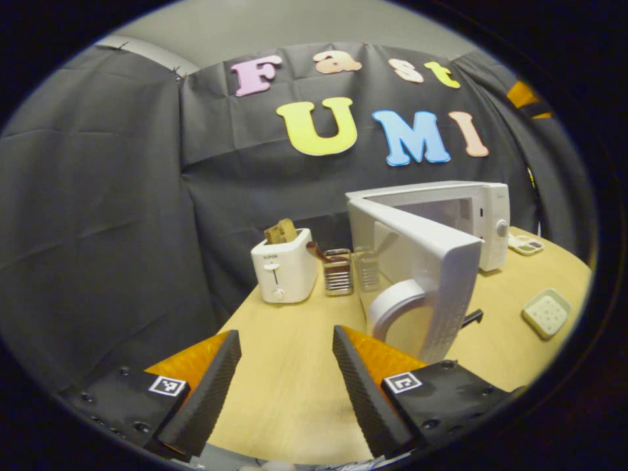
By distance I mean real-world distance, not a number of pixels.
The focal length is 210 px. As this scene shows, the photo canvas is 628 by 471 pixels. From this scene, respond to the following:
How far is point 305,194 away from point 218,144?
1.552 ft

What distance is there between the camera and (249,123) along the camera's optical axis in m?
0.783

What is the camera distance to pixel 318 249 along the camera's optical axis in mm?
475

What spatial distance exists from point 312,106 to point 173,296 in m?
1.094

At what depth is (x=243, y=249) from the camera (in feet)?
2.855

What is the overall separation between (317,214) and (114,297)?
84.4cm

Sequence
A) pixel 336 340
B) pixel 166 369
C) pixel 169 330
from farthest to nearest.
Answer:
1. pixel 169 330
2. pixel 336 340
3. pixel 166 369

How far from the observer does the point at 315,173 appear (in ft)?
2.699

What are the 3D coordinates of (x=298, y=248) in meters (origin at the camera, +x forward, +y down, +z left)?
(0.511, 0.036, 0.037)

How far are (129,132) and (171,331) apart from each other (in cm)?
91.7

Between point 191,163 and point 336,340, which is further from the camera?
point 191,163

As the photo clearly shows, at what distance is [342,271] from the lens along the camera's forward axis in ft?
1.781

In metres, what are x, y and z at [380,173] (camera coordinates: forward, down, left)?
(0.830, -0.300, -0.291)

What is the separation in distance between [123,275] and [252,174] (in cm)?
67.5

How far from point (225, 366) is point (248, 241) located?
2.663 ft

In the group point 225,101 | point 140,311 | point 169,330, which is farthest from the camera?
point 225,101

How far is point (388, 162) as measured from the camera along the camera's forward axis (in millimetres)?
822

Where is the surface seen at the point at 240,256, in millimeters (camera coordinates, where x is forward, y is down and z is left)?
(873, 103, 322)

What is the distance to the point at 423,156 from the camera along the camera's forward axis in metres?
0.814

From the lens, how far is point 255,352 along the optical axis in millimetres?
338

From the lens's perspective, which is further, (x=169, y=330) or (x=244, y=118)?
(x=244, y=118)

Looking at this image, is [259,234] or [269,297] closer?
[269,297]

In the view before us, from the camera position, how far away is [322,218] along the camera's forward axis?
2.796ft
